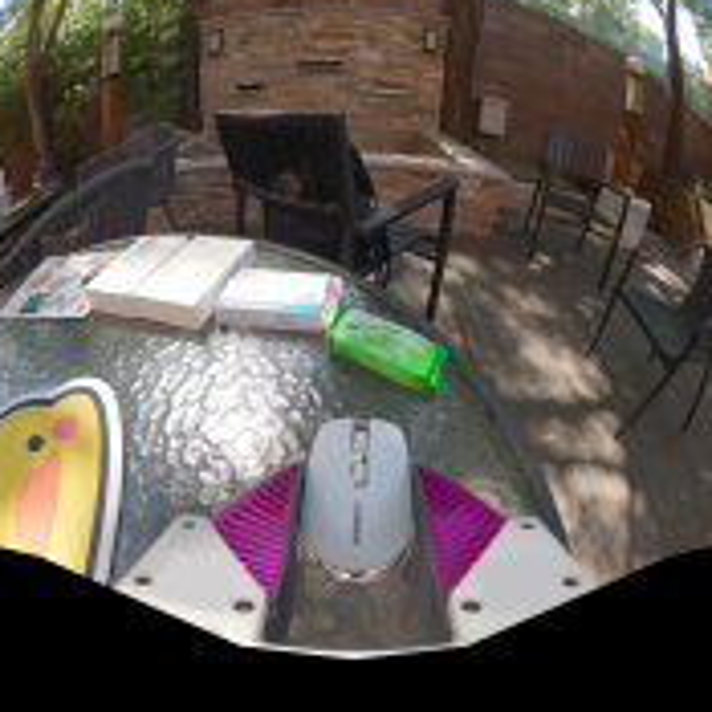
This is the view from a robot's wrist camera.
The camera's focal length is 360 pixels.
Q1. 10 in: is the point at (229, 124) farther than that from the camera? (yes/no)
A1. yes

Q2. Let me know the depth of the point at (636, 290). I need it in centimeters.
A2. approx. 106.9 cm

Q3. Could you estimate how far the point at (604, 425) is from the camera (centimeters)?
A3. approx. 111.8 cm

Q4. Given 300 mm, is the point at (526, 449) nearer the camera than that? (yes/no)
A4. yes

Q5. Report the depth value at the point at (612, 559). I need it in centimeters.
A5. approx. 73.2 cm

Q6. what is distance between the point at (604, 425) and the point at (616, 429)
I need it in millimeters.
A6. approx. 66 mm

